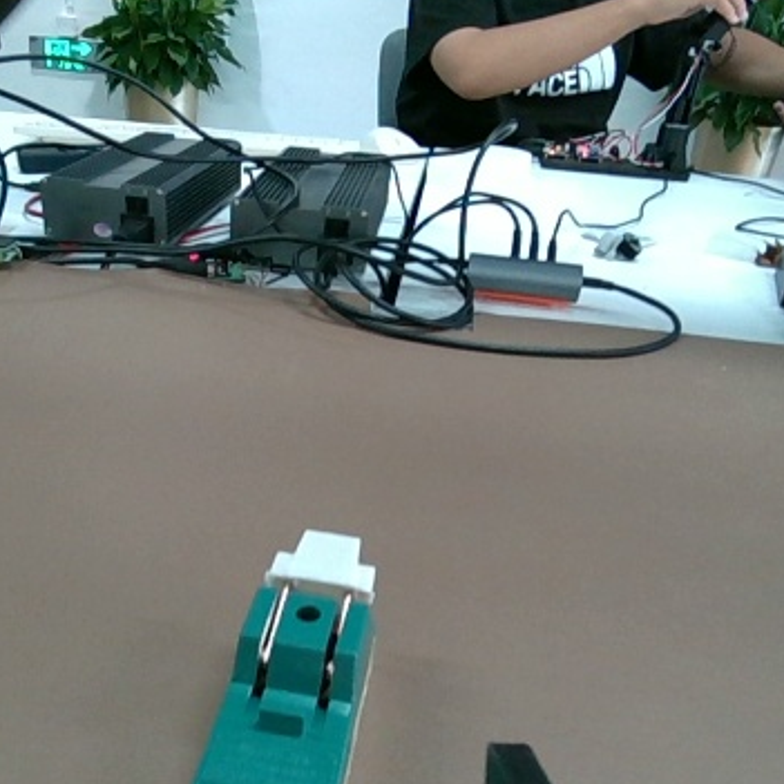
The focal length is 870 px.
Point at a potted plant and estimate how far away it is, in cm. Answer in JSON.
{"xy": [159, 36], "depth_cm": 329.0}
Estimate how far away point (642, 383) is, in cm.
58.6
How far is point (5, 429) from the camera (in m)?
0.491
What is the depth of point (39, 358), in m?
0.572
